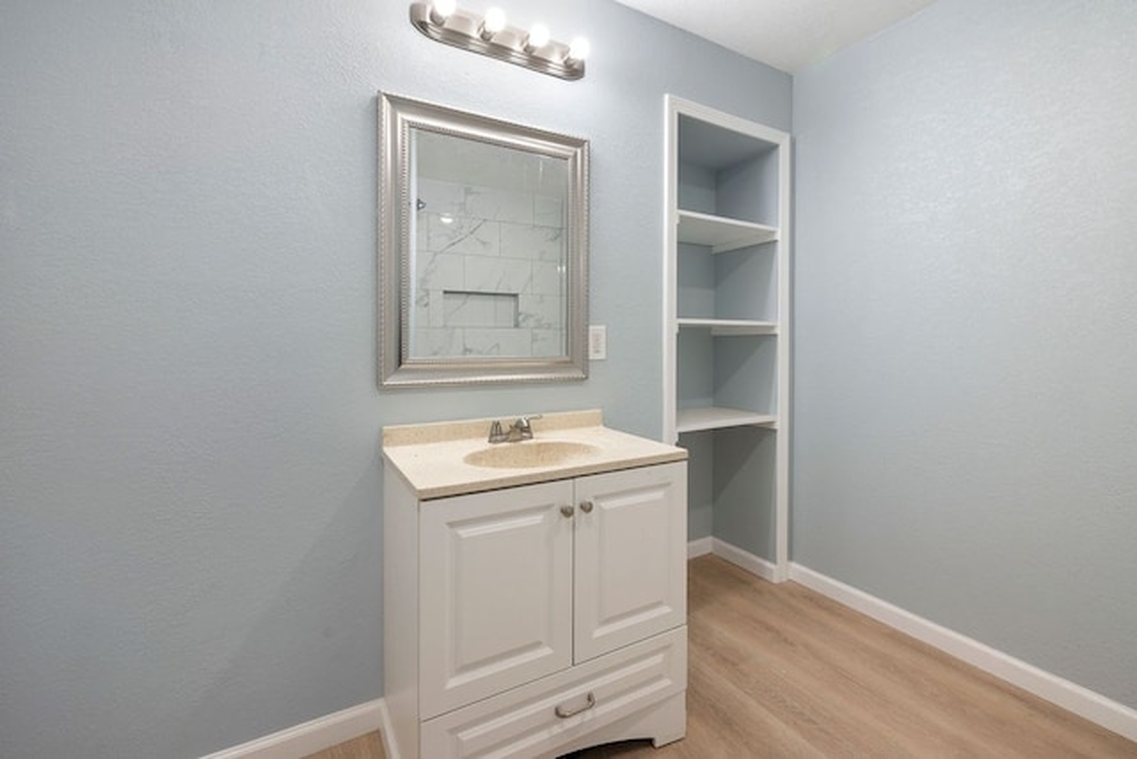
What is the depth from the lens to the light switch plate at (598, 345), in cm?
183.7
